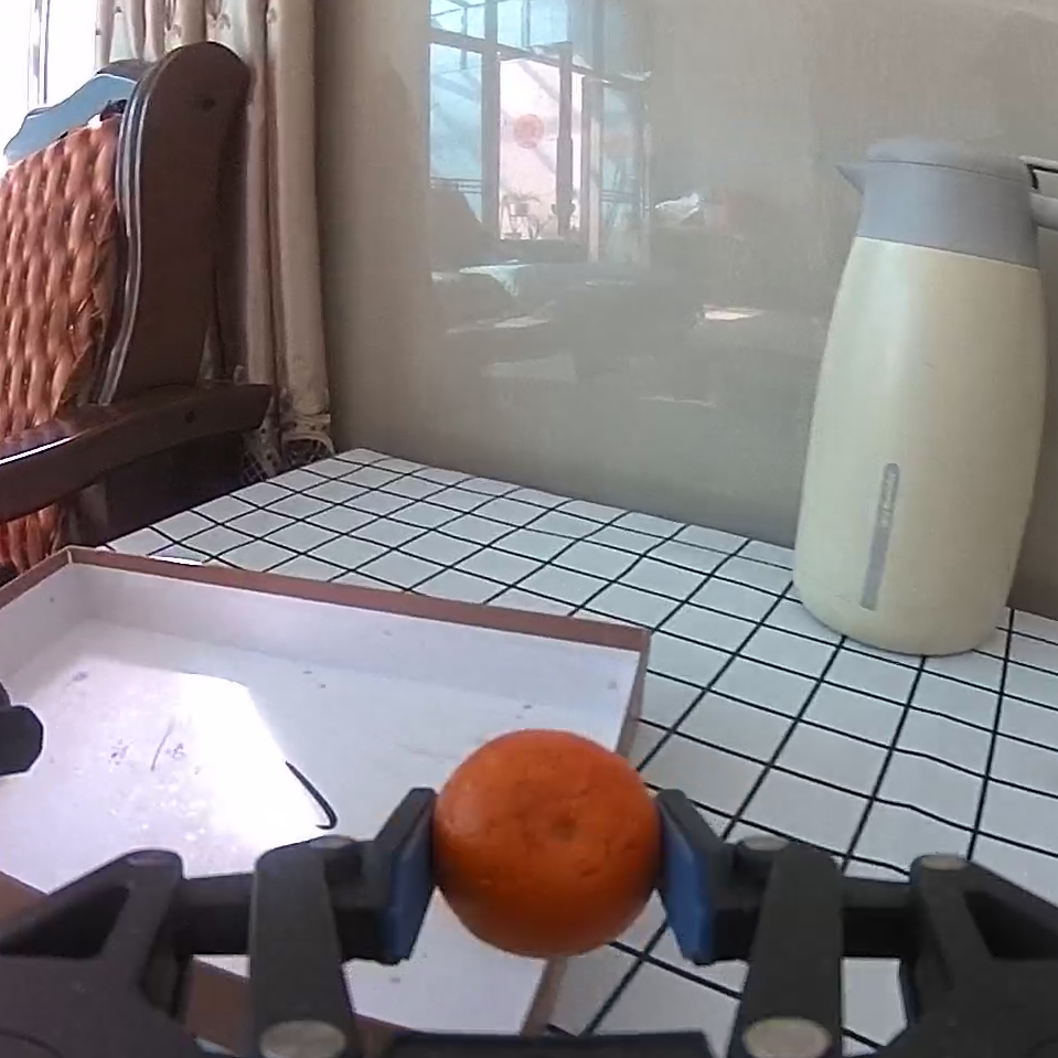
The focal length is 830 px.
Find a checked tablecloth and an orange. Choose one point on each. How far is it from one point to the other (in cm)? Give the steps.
Checked tablecloth: at (789, 636), depth: about 43.8 cm
Orange: at (547, 841), depth: about 11.6 cm
Difference across the image: about 13.3 cm
Depth difference = 43.8 - 11.6 = 32.2 cm
Straight-line distance = sqrt(difference across the image^2 + depth difference^2) = sqrt(13.3^2 + 32.2^2) = 34.8 cm
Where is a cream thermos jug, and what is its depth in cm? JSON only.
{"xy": [926, 405], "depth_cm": 36.3}
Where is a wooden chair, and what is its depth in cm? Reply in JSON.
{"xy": [15, 328], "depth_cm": 68.4}
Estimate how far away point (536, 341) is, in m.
0.631
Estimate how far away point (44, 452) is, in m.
0.525
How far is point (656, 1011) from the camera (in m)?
0.229
